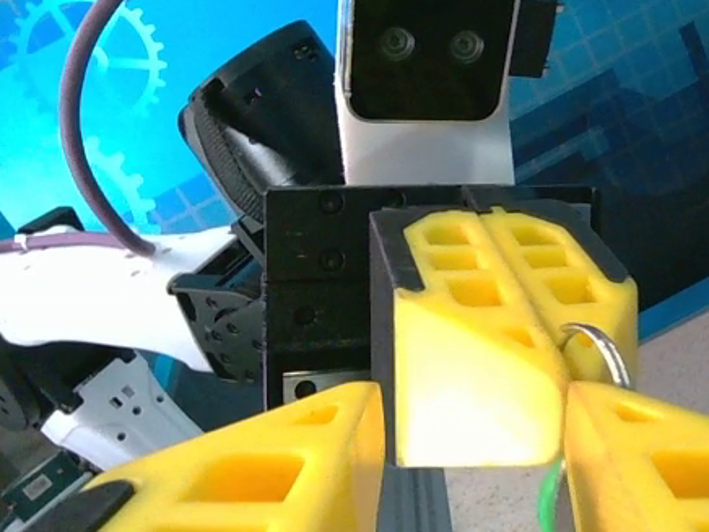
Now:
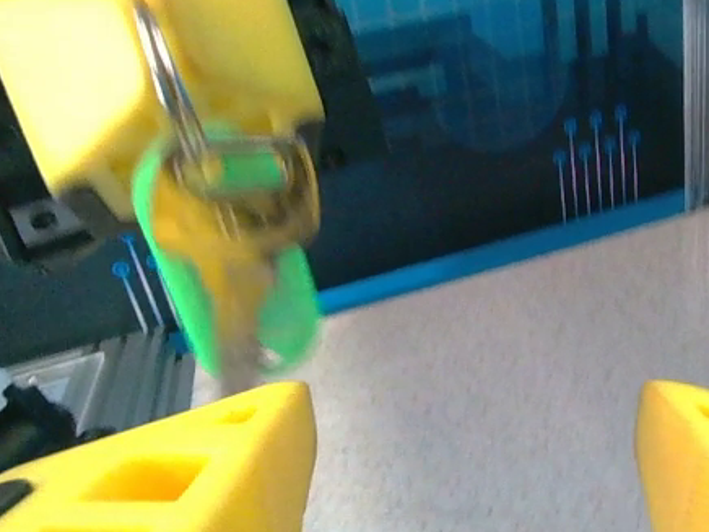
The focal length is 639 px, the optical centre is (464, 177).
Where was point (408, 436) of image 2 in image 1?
hidden
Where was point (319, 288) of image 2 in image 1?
hidden
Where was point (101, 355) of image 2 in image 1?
hidden
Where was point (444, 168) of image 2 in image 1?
[626, 221]
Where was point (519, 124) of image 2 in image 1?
[691, 159]
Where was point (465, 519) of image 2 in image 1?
out of view
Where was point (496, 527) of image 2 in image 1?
out of view
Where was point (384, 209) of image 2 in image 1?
hidden
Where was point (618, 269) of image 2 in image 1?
out of view
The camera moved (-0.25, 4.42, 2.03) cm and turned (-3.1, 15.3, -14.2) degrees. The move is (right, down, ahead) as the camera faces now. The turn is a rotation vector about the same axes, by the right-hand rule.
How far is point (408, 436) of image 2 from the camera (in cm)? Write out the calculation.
In image 1: hidden, so can't triangulate
Depth by eye ≈ 54.1 cm
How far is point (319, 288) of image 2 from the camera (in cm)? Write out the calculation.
In image 1: hidden, so can't triangulate
Depth by eye ≈ 79.5 cm
